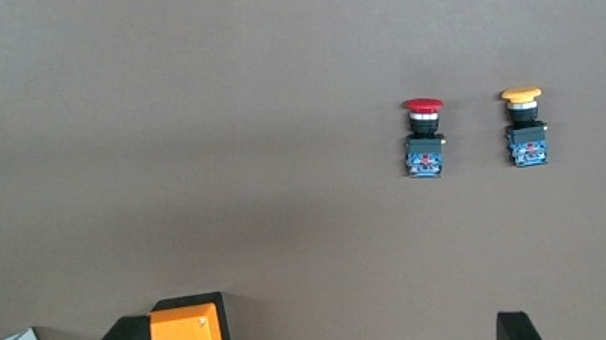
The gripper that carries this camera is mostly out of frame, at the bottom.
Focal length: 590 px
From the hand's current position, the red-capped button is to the right.
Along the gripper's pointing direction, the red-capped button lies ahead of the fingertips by 0.43 metres.
